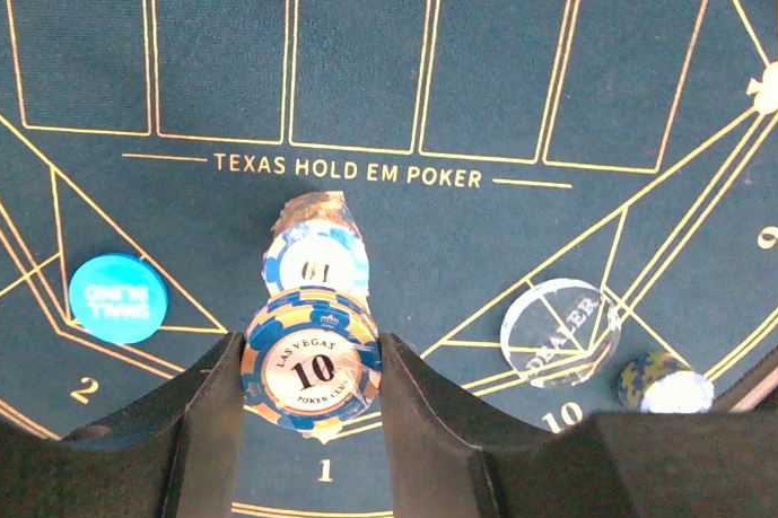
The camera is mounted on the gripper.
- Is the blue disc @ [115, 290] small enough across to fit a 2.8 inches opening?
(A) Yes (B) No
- A
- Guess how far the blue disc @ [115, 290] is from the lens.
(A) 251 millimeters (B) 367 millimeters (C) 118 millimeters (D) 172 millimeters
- A
